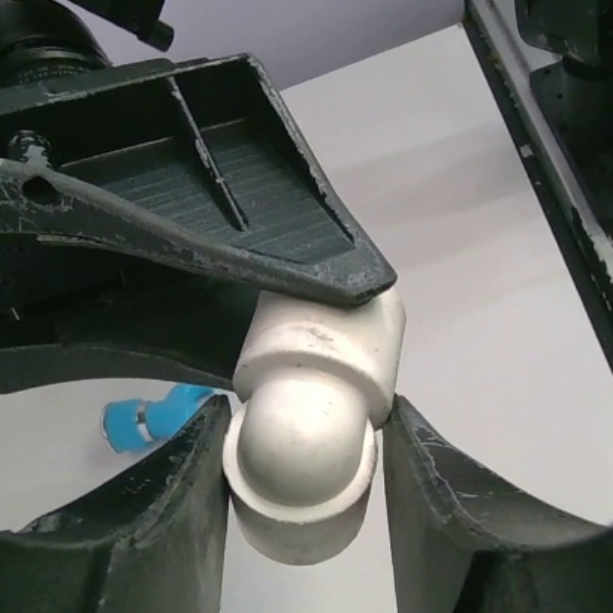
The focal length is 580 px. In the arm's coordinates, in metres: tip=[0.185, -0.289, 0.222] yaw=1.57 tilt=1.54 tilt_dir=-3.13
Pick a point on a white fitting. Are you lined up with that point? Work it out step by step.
White fitting: pixel (314, 380)
Where the gripper would land if lowered vertically: (308, 412)
Gap right in the image ≈ 0.013 m
Gap up in the image ≈ -0.010 m (measured in the arm's xy plane; from this camera angle, the point appears above the landing spot)
Image right, in the arm's axes = (cos(yaw), sin(yaw)) = (cos(1.57), sin(1.57)) = (0.001, 1.000)
Image up, in the arm's axes = (-sin(yaw), cos(yaw)) = (-1.000, 0.001)
Move = gap right × image right + gap up × image up = 0.013 × (0.001, 1.000) + (-0.010) × (-1.000, 0.001) = (0.010, 0.013) m
Target = tip + move = (0.185, -0.289) + (0.010, 0.013) = (0.195, -0.276) m
Length of the move = √(0.010² + 0.013²) = 0.016 m
Lined up (within 0.02 m)? 0.016 < 0.02, so yes
